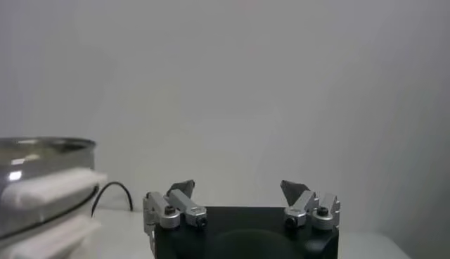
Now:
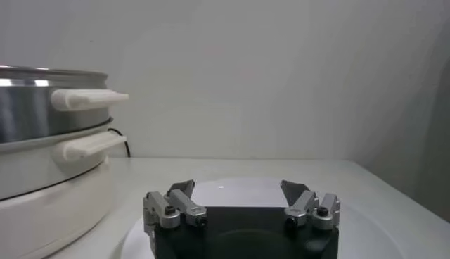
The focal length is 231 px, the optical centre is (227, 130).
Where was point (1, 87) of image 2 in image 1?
out of view
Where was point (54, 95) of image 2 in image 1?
[5, 192]
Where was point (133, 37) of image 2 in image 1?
[143, 89]
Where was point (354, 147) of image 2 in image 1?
[387, 218]
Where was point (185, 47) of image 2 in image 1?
[193, 100]
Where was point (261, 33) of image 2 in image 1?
[274, 86]
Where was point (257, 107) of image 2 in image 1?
[269, 166]
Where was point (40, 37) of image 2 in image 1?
[58, 88]
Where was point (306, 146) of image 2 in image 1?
hidden
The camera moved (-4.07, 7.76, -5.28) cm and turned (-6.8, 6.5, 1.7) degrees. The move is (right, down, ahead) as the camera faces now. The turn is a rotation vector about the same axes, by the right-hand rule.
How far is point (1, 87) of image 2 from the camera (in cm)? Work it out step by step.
In image 1: out of view, so can't triangulate
Depth by eye ≈ 21.6 cm
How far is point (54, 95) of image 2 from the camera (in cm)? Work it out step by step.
In image 1: (5, 192)
Lens distortion: small
Corrected for the turn = (5, 192) rotated by (6.8, -6.5, -1.7) degrees = (-42, 177)
Disparity in x = -42 - 54 = -96 px
Pixels from centre = -42 - 227 = -269 px
Depth = (focal length × move right - pixels from centre × move ahead) / disparity = (231 × (-4.07) - (-269) × (-5.28)) / (-96) = (-940.17 - 1420.32) / (-96) = -2360.49 / (-96) = 24.6 cm
